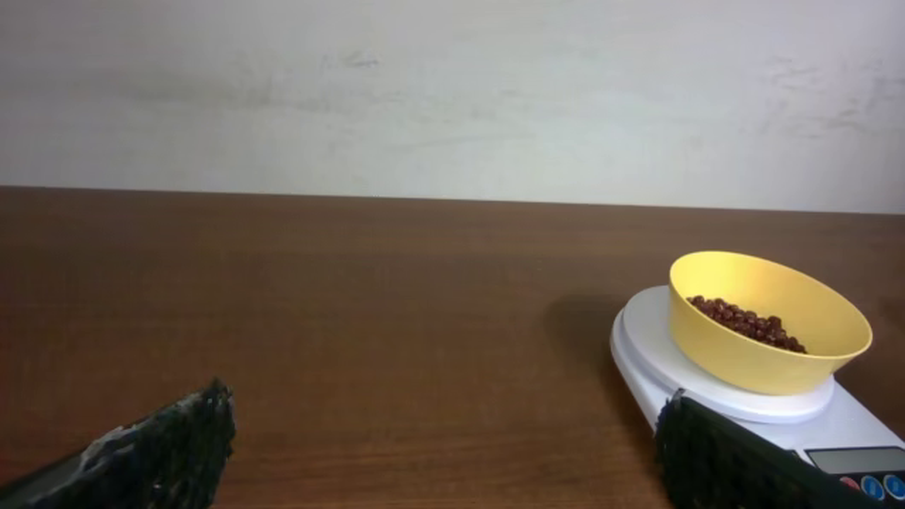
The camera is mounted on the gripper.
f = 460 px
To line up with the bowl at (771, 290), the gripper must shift right.
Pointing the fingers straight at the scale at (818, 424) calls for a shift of 238 mm to the right and 157 mm down.
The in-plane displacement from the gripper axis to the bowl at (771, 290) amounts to 242 mm to the right and 104 mm down.
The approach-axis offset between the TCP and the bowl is 229 mm.
